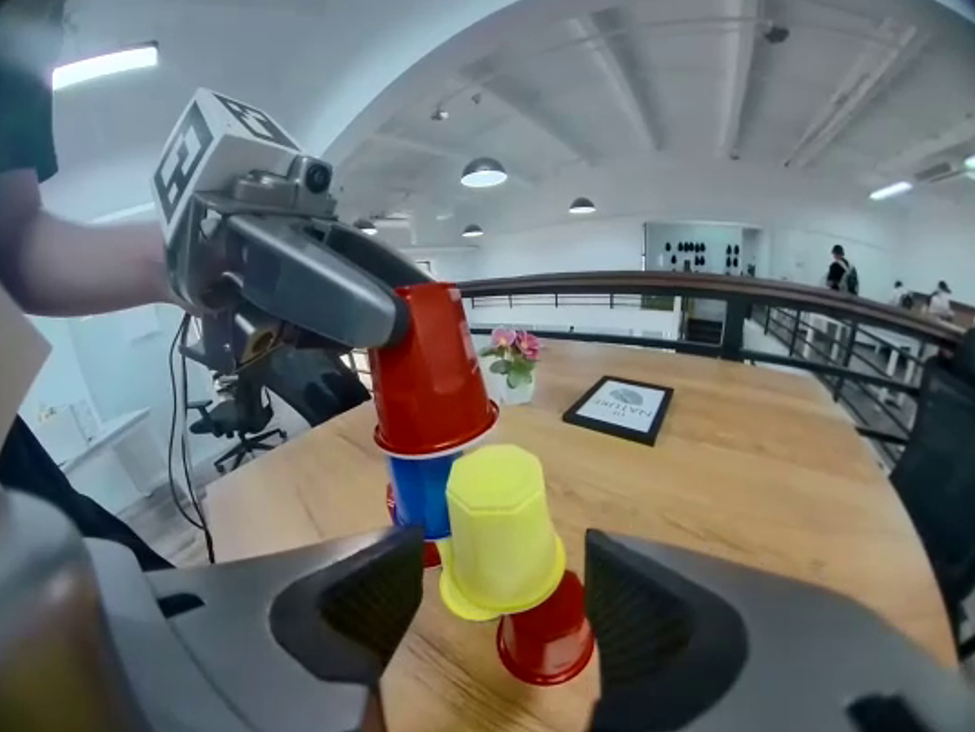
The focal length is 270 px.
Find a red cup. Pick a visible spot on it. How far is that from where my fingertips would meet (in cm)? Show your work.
Where the fingertips would meet: at (488, 528), depth ≈ 10.7 cm
Red cup: at (433, 404), depth ≈ 11.3 cm
Forward = object depth − fingertip depth = 11.3 − 10.7 = 0.6 cm
Right of the fingertips ≈ -2.4 cm
Down from the fingertips ≈ -5.1 cm
Total distance = √(forward² + right² + down²) = √(0.6² + (-2.4)² + (-5.1)²) = 5.7 cm
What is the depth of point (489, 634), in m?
0.176
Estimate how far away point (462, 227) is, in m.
5.891
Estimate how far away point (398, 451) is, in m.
0.122
